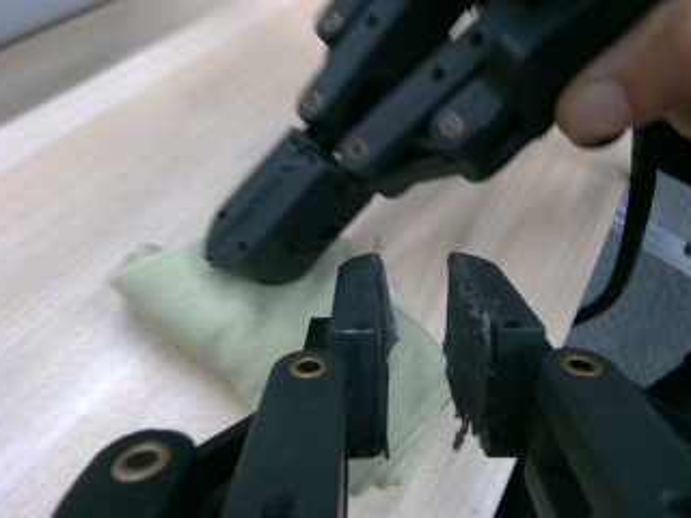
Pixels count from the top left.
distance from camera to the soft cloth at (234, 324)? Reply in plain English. It's roughly 0.123 m from the lens.
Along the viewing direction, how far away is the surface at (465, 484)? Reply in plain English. 0.140 m or so.
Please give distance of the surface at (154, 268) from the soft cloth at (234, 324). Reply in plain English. Somewhere around 0.027 m.
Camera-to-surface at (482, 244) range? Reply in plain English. That's 0.189 m.
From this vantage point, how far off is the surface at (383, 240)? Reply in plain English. Around 0.180 m.
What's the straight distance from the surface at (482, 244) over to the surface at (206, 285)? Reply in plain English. roughly 0.112 m
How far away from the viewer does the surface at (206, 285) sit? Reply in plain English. I'd estimate 0.129 m.
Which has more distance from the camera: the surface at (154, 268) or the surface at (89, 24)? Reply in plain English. Looks like the surface at (89, 24).
